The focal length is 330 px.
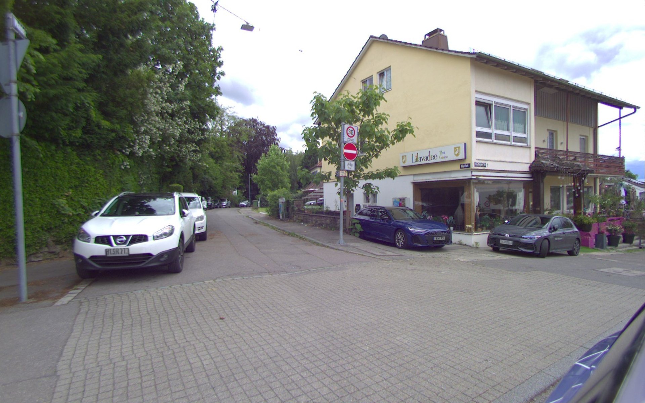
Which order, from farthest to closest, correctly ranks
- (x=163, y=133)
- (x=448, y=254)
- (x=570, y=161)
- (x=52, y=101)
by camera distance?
(x=570, y=161) → (x=163, y=133) → (x=448, y=254) → (x=52, y=101)

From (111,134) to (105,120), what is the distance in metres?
0.42

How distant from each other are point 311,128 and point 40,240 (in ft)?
28.6

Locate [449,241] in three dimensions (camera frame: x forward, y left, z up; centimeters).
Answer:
(1126, -443, -142)

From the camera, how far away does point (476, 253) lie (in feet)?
36.3

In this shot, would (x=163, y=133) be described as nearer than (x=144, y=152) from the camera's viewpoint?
No

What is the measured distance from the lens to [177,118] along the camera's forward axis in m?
14.2

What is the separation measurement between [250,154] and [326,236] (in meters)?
68.1

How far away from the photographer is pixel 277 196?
74.3 feet

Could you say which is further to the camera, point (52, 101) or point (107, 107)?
point (107, 107)

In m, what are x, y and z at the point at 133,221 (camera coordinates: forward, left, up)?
(6.24, 3.45, -0.43)

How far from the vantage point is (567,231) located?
11.8 metres

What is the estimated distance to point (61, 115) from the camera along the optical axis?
7868mm

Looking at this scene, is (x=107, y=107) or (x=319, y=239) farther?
(x=319, y=239)

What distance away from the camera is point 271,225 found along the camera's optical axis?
18.0 meters

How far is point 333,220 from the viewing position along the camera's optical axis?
49.2ft

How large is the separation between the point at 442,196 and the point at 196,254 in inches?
547

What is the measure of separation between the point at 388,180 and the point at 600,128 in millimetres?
15464

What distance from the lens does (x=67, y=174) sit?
811 cm

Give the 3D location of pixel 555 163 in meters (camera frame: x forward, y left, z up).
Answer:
(14.76, -10.52, 1.47)

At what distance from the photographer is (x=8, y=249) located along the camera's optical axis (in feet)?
22.9

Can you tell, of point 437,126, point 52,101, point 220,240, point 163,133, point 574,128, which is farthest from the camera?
point 574,128

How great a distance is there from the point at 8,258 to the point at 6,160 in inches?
78.4
